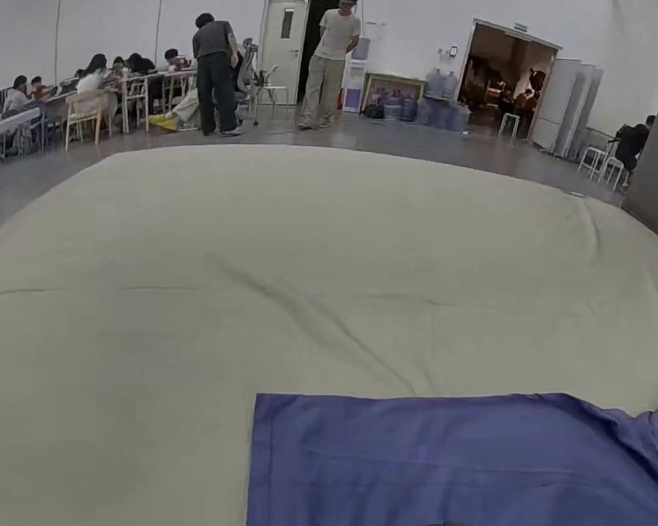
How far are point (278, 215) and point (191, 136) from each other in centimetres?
401.8

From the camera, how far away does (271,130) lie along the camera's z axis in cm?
456.9

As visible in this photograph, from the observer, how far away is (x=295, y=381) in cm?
36.1

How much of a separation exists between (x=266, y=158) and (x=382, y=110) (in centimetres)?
537.6

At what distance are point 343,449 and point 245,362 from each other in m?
0.148

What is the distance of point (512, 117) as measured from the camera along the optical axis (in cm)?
671.9

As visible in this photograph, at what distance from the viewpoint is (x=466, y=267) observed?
1.914 ft

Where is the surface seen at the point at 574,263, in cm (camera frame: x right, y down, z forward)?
(48.0, -2.1, 64.4)

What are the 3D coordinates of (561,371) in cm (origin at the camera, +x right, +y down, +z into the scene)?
(27.3, 12.1, 37.2)

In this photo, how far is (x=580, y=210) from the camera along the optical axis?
1003mm

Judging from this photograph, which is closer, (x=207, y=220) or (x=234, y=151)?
(x=207, y=220)

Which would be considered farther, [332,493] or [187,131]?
[187,131]

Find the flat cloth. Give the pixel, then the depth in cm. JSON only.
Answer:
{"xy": [452, 470], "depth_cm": 26.1}

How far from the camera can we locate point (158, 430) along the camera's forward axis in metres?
0.307

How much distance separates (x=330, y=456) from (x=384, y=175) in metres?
0.853

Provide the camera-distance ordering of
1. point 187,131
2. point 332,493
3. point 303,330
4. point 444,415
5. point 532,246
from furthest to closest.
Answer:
point 187,131, point 532,246, point 303,330, point 444,415, point 332,493

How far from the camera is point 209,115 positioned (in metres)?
4.150

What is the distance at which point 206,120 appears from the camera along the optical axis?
13.678 ft
